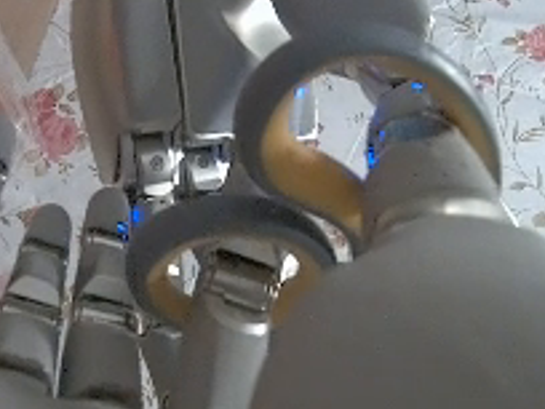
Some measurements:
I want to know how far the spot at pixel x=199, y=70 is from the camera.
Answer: Roughly 205 millimetres from the viewpoint.
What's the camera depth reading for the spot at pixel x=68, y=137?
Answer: Maybe 732 millimetres.
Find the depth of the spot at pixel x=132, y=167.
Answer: 199 millimetres, roughly.
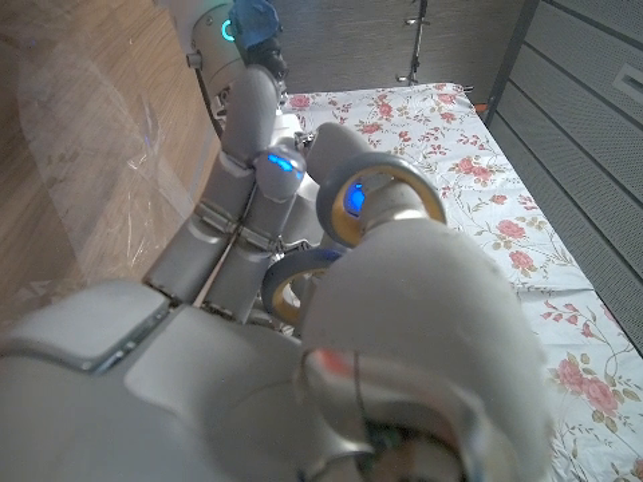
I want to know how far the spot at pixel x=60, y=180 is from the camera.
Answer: Roughly 247 millimetres from the viewpoint.
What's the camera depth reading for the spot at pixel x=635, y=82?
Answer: Maybe 1336 millimetres.
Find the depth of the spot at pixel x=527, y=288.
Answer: 735 millimetres, roughly.
